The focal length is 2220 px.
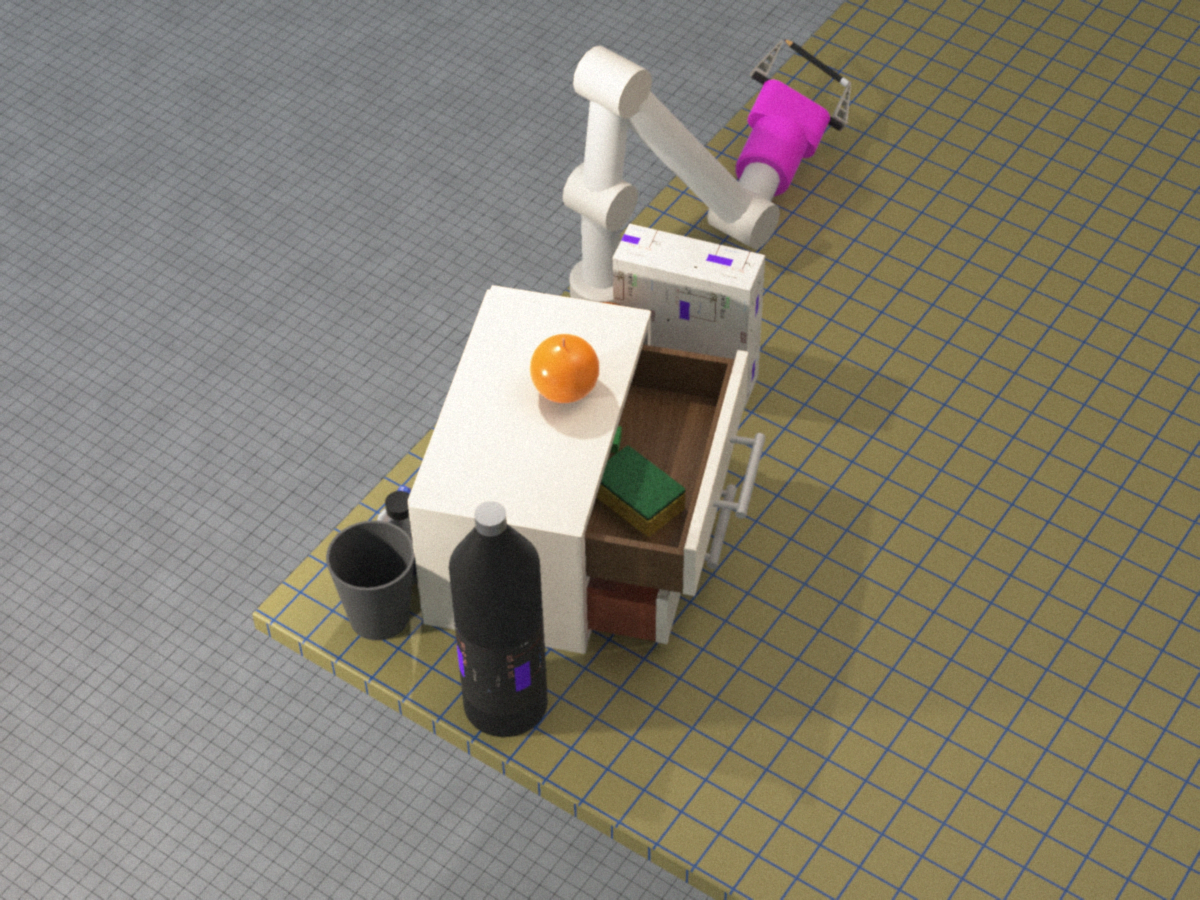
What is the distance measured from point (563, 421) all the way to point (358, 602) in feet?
0.93

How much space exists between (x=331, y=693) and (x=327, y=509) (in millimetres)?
354

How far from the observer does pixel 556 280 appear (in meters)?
3.85

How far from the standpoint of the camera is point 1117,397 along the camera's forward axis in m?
2.57

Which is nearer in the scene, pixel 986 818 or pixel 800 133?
pixel 986 818

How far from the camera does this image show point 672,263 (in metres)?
2.44

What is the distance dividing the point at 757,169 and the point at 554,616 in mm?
679

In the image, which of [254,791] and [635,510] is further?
[254,791]

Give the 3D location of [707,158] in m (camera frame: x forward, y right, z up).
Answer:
(2.566, 0.124, 0.337)

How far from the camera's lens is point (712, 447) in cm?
228.8

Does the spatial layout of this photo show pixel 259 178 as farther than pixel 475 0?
No

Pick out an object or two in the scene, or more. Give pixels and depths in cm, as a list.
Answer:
- pencil (817, 63): 282.8 cm
- cup (372, 567): 236.9 cm

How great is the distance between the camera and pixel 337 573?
7.636ft

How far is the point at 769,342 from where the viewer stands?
2634mm

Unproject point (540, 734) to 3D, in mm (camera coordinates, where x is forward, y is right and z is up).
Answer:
(2279, -61, -292)

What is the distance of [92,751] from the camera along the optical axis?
10.604 ft

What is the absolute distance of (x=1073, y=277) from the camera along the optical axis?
269.8 cm

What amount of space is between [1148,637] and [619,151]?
2.588 feet
